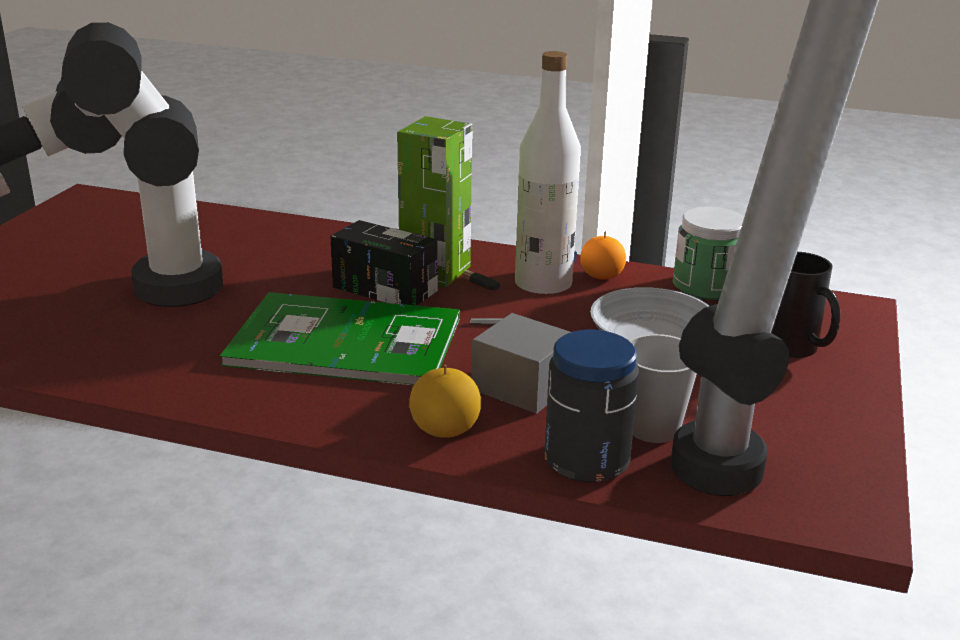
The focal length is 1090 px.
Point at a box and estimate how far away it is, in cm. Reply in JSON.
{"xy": [515, 361], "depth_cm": 114.4}
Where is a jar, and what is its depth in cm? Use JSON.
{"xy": [591, 405], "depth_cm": 100.2}
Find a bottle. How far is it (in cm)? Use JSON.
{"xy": [548, 188], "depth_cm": 134.5}
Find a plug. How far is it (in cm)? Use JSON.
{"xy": [481, 280], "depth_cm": 142.1}
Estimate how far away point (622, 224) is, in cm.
274.1
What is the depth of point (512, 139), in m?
4.87
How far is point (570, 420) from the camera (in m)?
1.02
